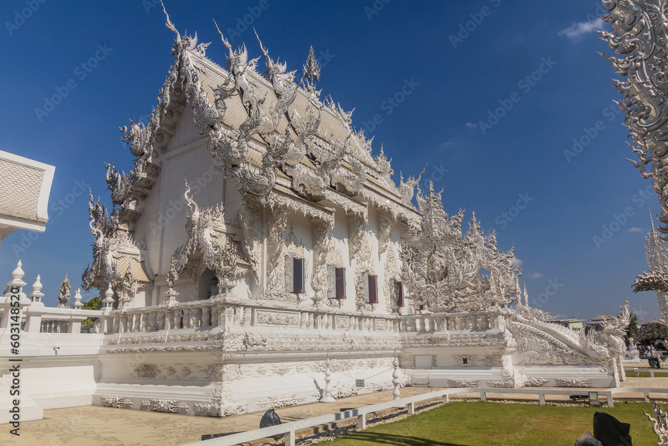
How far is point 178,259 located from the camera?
1070 cm

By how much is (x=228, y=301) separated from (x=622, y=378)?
31.7 ft

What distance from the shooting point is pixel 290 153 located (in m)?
11.1

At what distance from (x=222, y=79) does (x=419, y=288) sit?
326 inches

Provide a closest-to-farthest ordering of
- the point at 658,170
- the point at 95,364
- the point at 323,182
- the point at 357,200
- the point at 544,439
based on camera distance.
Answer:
the point at 658,170 → the point at 544,439 → the point at 95,364 → the point at 323,182 → the point at 357,200

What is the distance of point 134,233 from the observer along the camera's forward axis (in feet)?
42.0

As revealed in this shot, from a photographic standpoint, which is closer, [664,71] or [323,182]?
[664,71]

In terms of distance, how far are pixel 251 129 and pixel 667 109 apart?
26.3 ft

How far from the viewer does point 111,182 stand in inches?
505

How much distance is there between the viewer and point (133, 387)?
8500mm

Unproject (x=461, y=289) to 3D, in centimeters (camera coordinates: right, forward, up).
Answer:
(305, 1099, -160)

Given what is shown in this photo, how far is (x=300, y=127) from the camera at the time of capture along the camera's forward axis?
1390 centimetres

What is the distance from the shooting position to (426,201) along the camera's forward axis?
12258 millimetres

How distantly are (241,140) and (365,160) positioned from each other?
8.71 metres

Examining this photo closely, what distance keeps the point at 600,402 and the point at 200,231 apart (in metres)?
8.30

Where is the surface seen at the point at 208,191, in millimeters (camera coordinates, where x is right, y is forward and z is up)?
(-3153, 11547, 790)

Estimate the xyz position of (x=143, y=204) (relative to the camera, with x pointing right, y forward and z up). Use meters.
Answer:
(-5.36, 12.88, 0.53)

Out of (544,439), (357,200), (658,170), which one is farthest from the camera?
(357,200)

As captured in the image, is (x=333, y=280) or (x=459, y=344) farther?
(x=333, y=280)

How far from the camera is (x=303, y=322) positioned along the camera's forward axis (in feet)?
30.0

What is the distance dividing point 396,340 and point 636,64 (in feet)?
29.0

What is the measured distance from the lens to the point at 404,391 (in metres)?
10.1

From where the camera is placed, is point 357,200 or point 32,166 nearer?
point 32,166
